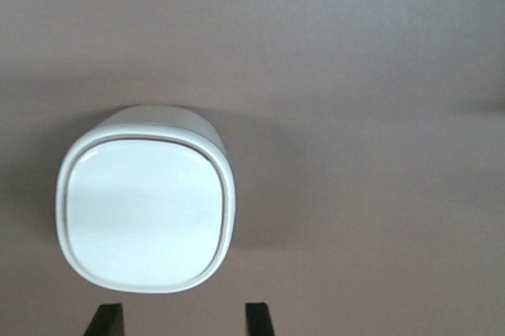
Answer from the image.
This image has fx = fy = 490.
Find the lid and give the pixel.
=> (144, 214)
